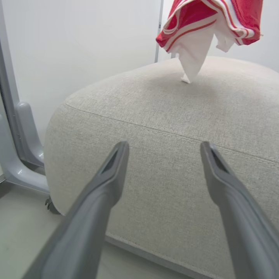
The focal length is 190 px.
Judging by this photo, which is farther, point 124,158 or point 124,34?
point 124,34

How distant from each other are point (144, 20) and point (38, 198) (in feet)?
3.37

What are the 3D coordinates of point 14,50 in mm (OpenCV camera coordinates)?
(-301, -216, 491)

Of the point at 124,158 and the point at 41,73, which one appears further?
the point at 41,73

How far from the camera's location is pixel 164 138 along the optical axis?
25.0 cm

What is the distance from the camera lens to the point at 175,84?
34.5 centimetres

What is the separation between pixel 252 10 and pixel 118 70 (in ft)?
2.49

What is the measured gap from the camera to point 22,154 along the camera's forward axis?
59.8 centimetres

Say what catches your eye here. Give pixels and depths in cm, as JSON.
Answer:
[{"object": "grey post", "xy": [0, 97], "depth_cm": 49.0}]

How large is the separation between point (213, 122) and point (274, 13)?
1153 mm

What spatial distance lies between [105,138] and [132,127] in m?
0.04

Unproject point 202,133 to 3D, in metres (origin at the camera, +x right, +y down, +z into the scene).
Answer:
(0.081, -0.007, 0.239)

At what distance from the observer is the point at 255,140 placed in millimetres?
221

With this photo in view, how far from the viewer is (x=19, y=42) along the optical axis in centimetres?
49.7

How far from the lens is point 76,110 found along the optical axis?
316 mm

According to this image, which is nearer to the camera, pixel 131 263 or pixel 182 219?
pixel 182 219

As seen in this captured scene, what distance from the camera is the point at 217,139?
0.23 metres

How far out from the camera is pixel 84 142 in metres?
0.30
